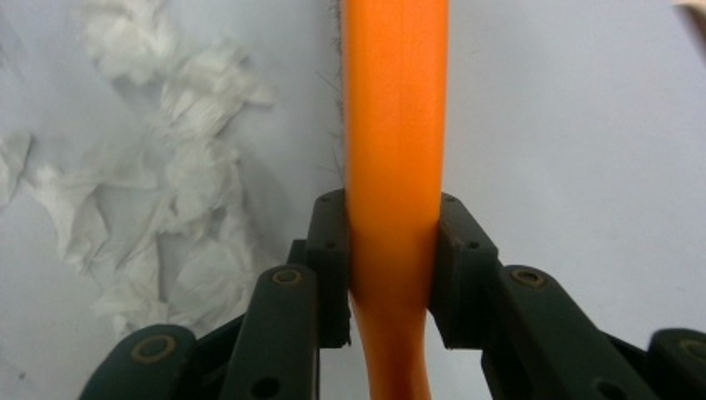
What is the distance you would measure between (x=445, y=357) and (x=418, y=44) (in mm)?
145

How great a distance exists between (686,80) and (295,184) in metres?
0.194

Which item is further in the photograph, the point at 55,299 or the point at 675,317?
the point at 675,317

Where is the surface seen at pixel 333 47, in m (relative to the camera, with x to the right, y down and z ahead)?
(-0.008, -0.067, 0.159)

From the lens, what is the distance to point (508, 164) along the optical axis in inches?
6.63

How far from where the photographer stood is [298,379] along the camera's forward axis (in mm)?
48

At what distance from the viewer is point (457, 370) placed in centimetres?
17.0

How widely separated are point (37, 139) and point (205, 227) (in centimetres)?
7.7

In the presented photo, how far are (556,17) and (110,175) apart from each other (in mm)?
211

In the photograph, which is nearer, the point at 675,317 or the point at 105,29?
the point at 105,29

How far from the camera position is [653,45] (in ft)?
0.564

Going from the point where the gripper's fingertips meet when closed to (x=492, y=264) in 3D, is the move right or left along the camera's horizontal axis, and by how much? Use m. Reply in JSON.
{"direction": "right", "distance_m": 0.020}

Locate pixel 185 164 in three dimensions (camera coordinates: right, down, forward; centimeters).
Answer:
(-7.1, -1.5, 15.5)

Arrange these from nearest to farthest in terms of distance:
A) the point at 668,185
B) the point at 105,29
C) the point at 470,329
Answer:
the point at 470,329, the point at 105,29, the point at 668,185

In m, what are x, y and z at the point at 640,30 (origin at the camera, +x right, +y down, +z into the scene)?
(0.137, -0.080, 0.171)

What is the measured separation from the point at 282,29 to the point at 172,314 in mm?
133

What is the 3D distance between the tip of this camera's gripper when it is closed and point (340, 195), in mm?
15

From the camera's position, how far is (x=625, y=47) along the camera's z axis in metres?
0.171

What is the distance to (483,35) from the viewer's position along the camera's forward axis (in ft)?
0.540

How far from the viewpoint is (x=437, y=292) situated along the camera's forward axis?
0.087 meters

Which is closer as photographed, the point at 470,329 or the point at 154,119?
the point at 470,329

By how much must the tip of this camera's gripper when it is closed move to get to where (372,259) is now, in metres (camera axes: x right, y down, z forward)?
(-0.004, 0.008, -0.025)

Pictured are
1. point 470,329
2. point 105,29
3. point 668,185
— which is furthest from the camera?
point 668,185

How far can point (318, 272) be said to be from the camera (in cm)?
7.6

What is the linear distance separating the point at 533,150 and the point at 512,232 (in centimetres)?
4.0

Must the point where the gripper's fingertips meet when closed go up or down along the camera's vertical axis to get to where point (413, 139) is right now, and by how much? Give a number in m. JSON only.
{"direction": "up", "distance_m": 0.020}

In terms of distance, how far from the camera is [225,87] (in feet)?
0.510
